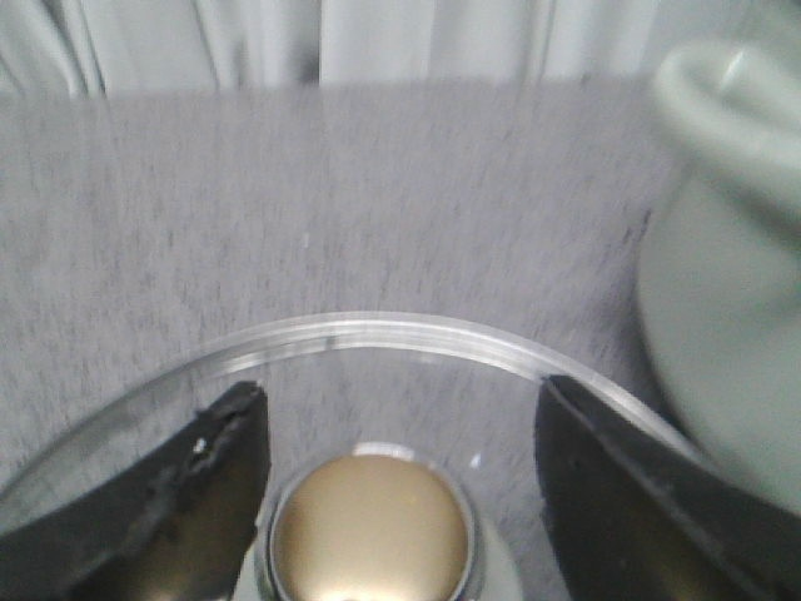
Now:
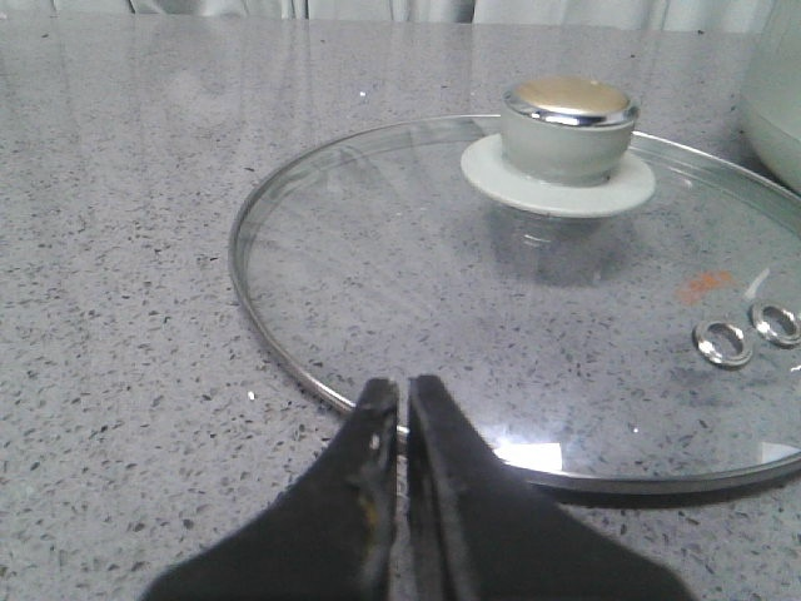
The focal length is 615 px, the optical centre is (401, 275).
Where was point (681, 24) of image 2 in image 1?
[564, 69]
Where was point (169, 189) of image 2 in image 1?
out of view
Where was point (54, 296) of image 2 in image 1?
out of view
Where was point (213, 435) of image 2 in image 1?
out of view
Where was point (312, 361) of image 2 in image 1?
out of view
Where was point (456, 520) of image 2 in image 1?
on the gripper
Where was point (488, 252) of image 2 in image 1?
out of view
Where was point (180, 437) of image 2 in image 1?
out of view
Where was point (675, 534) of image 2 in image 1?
out of view
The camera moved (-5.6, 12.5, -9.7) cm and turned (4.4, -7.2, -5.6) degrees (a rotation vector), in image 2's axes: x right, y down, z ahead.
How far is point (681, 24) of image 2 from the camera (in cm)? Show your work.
Same point in image 1: (564, 69)
Lens distortion: small
Corrected for the turn = (564, 69) rotated by (-4.4, 7.2, 5.6) degrees = (663, 133)
Parallax in y = 133 - 24 = 109 px
Pixels from centre = 133 - 275 = -142 px
Depth = (focal length * move down - pixels from centre * move ahead) / parallax = (615 * 12.5 - (-142) * (-9.7)) / 109 = (7687.5 - 1377.4) / 109 = 6310.1 / 109 = 57.9 cm
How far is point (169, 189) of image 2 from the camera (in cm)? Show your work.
Same point in image 1: out of view, so can't triangulate
Depth by eye ≈ 28.7 cm
